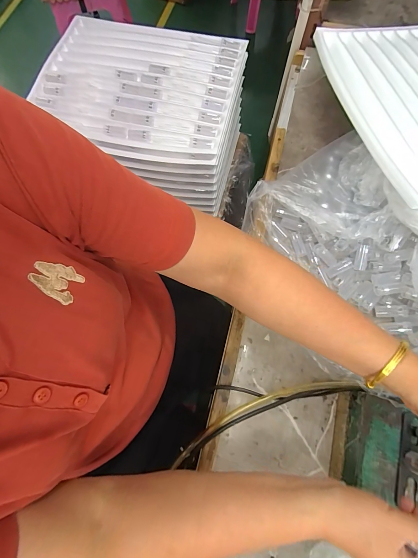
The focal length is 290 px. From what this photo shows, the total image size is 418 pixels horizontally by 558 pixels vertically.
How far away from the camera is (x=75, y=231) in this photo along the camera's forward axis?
0.698 ft

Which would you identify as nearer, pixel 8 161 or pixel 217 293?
pixel 8 161

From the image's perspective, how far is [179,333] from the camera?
516mm

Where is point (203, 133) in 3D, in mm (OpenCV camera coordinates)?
(-10, -269, 513)

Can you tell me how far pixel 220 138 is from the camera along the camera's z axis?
0.516 meters

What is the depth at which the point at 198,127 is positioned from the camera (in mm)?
514

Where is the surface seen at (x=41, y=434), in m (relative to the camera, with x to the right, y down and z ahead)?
(-0.129, 0.119, 0.227)

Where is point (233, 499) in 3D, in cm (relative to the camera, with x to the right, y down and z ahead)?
(2.3, 21.4, 30.0)

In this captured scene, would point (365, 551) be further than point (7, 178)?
Yes

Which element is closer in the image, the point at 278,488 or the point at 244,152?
the point at 278,488

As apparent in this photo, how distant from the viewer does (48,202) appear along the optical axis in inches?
7.24

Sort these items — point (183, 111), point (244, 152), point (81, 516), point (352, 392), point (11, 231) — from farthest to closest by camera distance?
point (244, 152)
point (183, 111)
point (352, 392)
point (81, 516)
point (11, 231)

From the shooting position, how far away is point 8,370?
0.705ft

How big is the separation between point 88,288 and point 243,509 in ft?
0.834

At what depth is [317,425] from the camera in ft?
1.385

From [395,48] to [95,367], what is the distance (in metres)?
0.707

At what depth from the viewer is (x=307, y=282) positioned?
297 millimetres

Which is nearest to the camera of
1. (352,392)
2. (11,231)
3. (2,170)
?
(2,170)

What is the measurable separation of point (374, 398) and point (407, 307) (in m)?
0.146

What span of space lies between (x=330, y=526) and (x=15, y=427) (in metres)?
0.284

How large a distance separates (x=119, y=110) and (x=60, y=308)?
0.461 meters

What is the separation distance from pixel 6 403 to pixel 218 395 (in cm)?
26.4

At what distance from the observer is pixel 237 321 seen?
439mm
